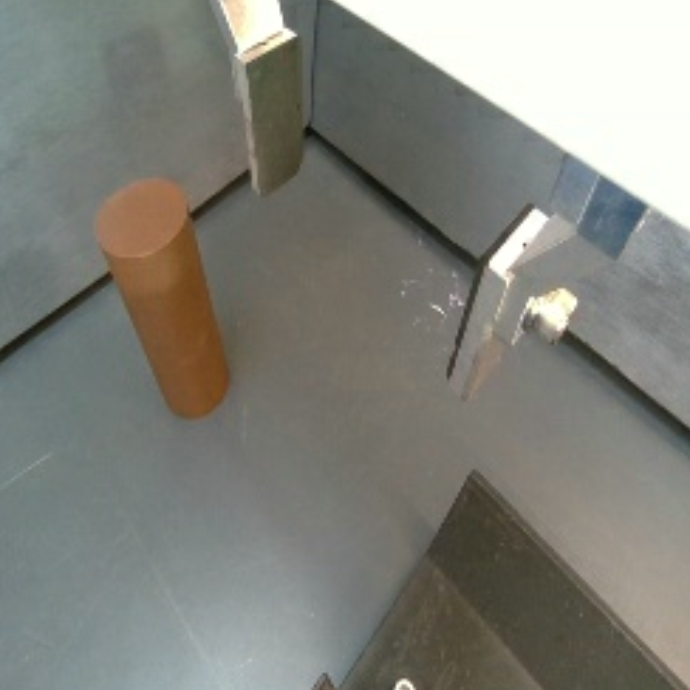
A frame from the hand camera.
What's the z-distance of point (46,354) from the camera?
11.1 inches.

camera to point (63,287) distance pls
11.5 inches.

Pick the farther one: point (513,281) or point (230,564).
Point (230,564).

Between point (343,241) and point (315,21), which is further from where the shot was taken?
Point (315,21).

